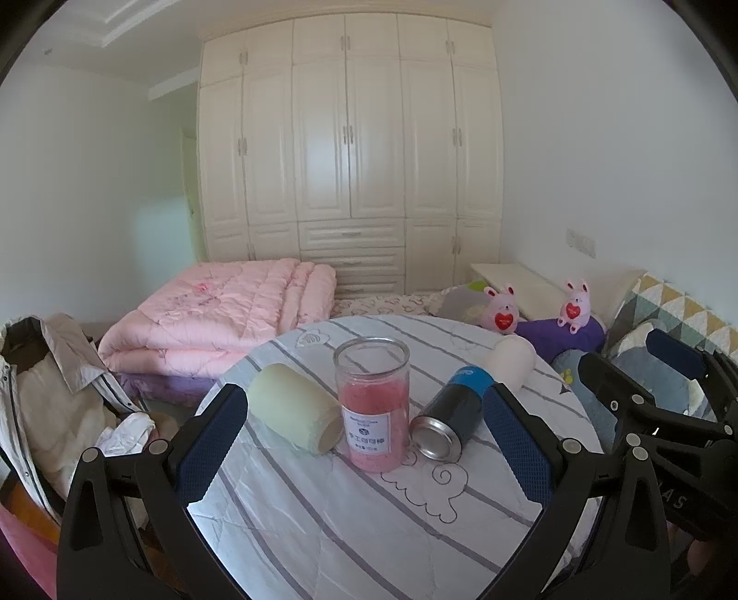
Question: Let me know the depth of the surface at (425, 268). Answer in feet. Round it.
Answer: 7ft

